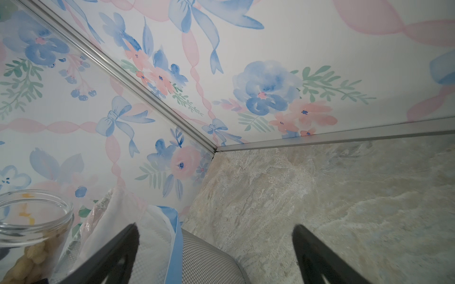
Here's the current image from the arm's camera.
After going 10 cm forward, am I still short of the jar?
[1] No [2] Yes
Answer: 1
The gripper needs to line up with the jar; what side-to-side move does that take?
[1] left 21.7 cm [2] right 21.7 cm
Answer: 1
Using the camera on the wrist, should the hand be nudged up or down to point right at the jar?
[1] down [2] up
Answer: 1
